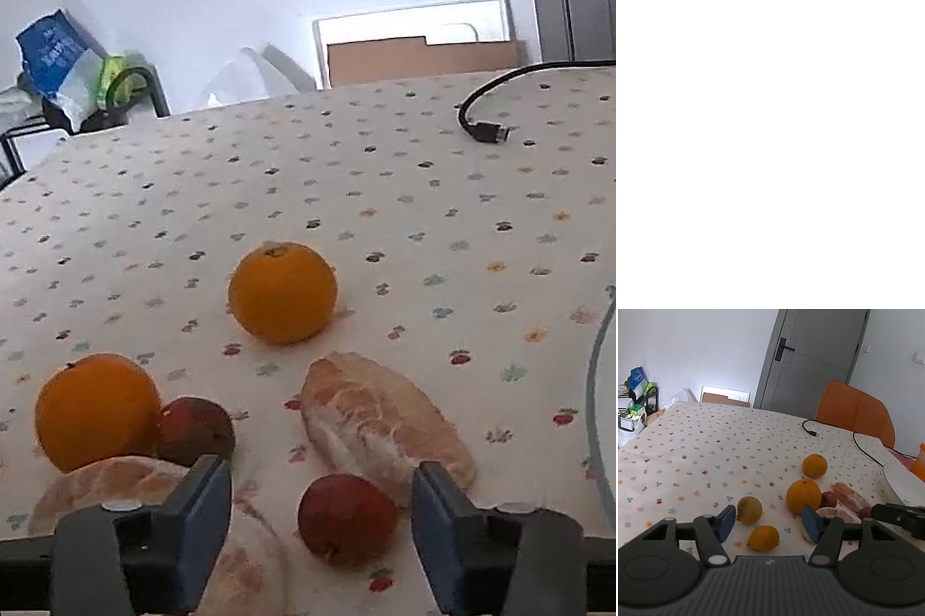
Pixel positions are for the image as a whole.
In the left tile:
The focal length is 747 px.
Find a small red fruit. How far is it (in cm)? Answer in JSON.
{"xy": [346, 518], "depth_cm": 18.1}
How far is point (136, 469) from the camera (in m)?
0.21
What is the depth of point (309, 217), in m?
0.36
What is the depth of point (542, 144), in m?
0.37
